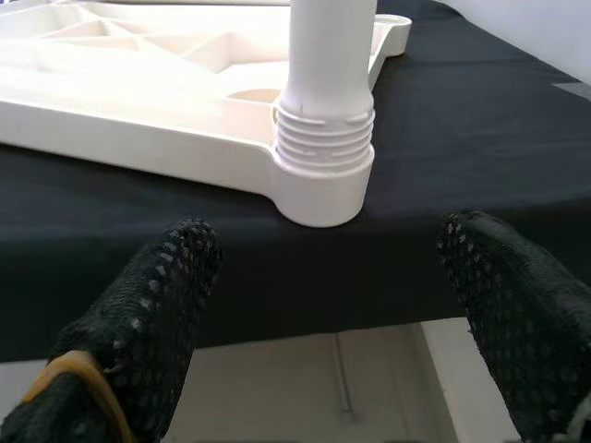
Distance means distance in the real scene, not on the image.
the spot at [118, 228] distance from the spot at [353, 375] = 712 mm
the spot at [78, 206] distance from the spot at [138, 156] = 43 mm
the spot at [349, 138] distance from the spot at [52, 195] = 171 mm
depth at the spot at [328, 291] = 220 mm
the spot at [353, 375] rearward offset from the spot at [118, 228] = 592 mm
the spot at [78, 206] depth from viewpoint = 207 mm
